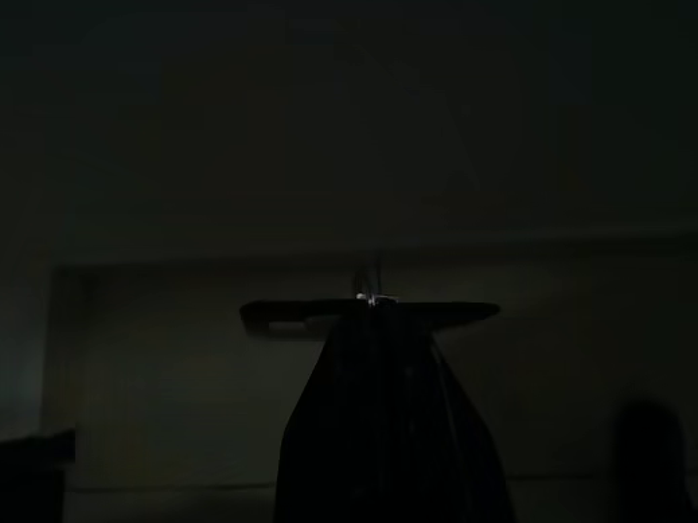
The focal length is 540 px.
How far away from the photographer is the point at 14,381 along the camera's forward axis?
581 mm

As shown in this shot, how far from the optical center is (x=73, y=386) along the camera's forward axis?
0.677 m

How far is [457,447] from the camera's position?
69 mm

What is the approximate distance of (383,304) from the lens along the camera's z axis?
102mm
